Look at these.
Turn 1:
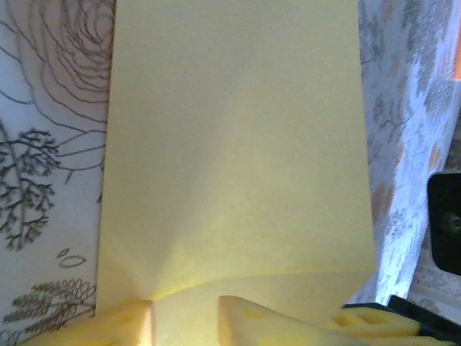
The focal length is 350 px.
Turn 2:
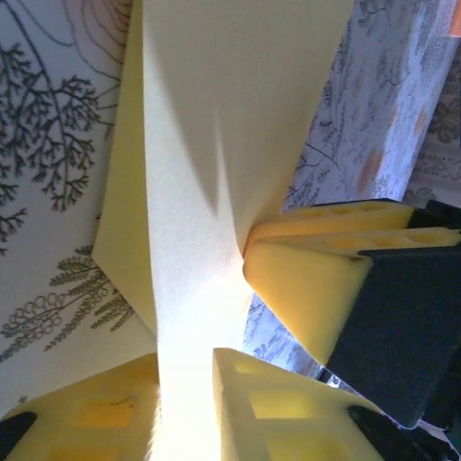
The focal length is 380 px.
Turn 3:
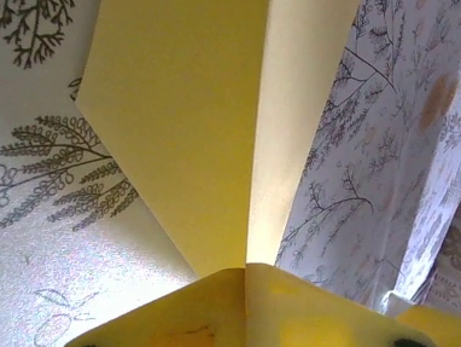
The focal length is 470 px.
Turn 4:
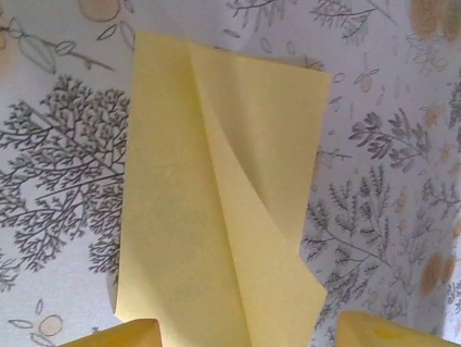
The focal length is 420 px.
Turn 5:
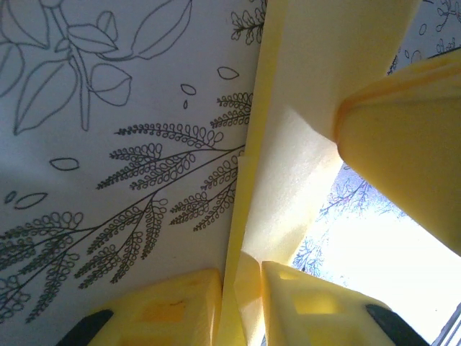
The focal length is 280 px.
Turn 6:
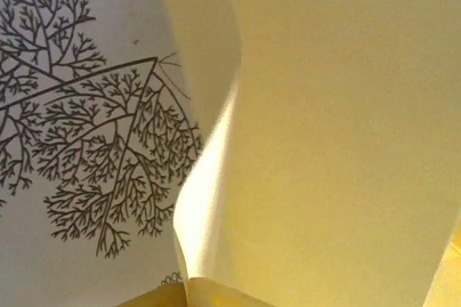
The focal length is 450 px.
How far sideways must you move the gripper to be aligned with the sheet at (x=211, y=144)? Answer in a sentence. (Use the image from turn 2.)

To be in line with the sheet at (x=211, y=144), the fingertips should slide 0.2 inches to the right.

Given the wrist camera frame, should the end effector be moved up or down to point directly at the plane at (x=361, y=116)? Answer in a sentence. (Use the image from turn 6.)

Going by the hand-eye camera, the hand must shift toward the plane at (x=361, y=116) up.

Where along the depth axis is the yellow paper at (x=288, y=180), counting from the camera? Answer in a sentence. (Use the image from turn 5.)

The camera is separated from the yellow paper at (x=288, y=180) by 3.7 inches.

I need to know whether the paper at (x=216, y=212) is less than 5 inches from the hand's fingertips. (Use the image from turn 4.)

yes

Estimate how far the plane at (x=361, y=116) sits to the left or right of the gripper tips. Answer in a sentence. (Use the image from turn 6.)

The TCP must translate sideways to align with the plane at (x=361, y=116), by 1.9 inches to the right.

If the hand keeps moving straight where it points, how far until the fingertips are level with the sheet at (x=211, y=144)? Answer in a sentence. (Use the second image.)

The forward offset of the sheet at (x=211, y=144) from the gripper's fingertips along the tool axis is 1.2 inches.

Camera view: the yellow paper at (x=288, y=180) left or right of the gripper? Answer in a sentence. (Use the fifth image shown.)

Measured against the claw, the yellow paper at (x=288, y=180) lies right.

